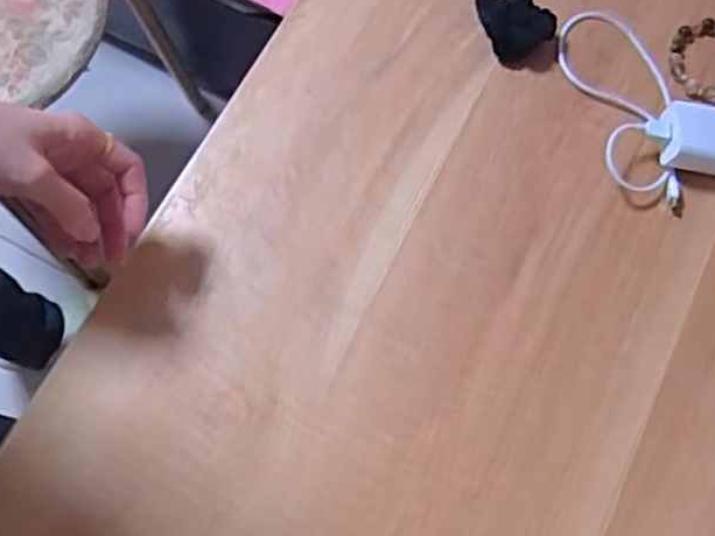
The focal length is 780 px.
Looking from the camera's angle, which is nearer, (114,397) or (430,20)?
(114,397)

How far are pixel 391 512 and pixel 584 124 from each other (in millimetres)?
302

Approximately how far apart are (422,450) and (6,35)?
70.4 cm

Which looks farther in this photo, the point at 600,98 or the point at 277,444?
the point at 600,98

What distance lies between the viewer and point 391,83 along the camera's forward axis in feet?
1.861

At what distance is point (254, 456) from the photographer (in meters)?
0.501

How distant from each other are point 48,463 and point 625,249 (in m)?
0.398

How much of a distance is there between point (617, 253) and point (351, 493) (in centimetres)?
23.7

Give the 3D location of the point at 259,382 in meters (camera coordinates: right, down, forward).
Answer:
(-0.063, 0.072, 0.514)

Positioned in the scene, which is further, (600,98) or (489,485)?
(600,98)

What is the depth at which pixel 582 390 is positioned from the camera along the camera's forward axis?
1.675ft

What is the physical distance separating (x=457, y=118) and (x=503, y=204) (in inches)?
2.90

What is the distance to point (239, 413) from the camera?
0.509 metres

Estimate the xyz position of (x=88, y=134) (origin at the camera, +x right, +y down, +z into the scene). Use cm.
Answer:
(-15.5, -7.8, 44.9)

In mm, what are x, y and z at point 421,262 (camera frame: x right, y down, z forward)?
(44, -5, 536)

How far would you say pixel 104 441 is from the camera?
0.503 metres

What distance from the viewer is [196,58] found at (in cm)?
133.1

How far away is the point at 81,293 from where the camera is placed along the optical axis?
128.0 cm

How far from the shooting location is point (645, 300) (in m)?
0.521

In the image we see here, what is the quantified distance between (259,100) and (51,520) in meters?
0.308

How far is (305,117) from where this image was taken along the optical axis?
56.6 centimetres
